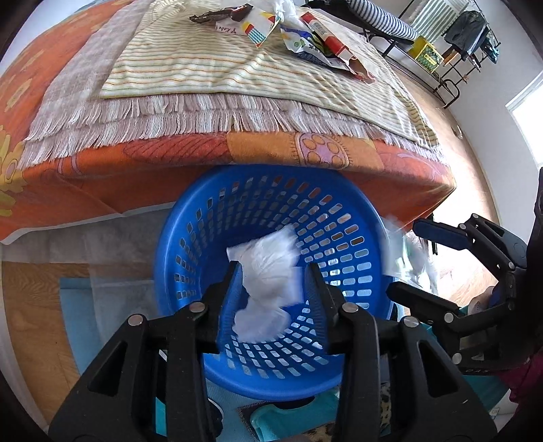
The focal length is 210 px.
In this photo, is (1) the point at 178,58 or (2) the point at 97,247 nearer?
(1) the point at 178,58

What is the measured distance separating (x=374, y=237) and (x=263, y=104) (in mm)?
195

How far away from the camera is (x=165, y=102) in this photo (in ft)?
0.43

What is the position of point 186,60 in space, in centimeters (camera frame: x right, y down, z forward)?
(-8.3, -14.8, 14.7)

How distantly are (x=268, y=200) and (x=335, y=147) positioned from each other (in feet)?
0.46

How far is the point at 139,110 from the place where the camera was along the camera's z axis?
12.3 cm

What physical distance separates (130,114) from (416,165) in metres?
0.33

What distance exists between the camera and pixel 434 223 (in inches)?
5.34

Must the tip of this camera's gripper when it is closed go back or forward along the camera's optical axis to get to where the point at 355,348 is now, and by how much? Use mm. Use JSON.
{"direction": "back", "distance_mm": 76}

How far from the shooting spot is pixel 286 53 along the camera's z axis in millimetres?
197

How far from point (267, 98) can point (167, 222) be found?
137 mm

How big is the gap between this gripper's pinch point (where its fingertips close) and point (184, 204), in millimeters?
94

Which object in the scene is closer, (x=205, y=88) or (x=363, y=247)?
(x=205, y=88)

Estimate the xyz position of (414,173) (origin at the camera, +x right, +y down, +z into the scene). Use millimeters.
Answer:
(185, -54, 224)

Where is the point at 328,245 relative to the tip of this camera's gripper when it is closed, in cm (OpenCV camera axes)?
(8.7, 1.3, 18.4)

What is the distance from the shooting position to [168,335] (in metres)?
0.06

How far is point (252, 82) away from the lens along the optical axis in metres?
0.16

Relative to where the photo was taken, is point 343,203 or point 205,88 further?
point 343,203

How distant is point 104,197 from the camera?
0.17 meters

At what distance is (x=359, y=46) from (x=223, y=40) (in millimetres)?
370

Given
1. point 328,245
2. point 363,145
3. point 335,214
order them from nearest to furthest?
point 363,145, point 335,214, point 328,245

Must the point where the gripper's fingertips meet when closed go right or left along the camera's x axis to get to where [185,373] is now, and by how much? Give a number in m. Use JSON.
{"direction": "left", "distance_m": 0.025}

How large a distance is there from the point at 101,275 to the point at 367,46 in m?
0.87

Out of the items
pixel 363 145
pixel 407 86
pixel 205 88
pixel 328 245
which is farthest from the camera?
pixel 407 86

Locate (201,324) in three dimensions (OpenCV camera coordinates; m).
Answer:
(-0.028, 0.042, 0.070)

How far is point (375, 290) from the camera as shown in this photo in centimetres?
22.3

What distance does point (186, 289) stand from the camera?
0.20m
